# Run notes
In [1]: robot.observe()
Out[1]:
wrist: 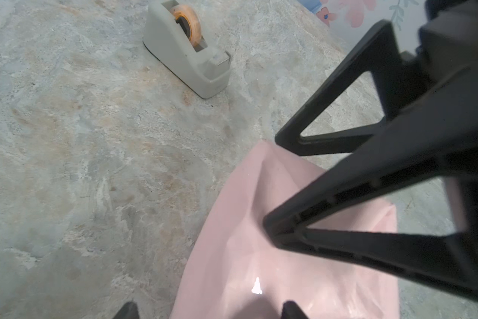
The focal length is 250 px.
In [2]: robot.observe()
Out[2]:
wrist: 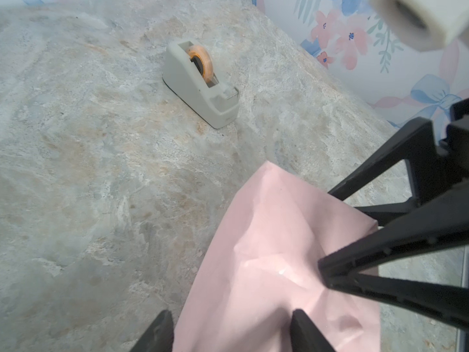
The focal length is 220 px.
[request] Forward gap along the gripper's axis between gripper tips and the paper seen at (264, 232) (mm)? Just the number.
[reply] 30
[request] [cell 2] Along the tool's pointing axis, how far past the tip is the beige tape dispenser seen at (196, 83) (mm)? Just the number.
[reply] 264
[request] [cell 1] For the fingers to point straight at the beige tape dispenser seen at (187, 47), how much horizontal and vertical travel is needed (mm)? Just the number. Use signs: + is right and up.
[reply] [-26, 73]
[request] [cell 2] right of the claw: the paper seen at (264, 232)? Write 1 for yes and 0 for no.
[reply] 1
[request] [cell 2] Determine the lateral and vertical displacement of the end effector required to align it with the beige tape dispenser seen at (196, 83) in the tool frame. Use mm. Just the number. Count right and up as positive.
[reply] [-46, 81]
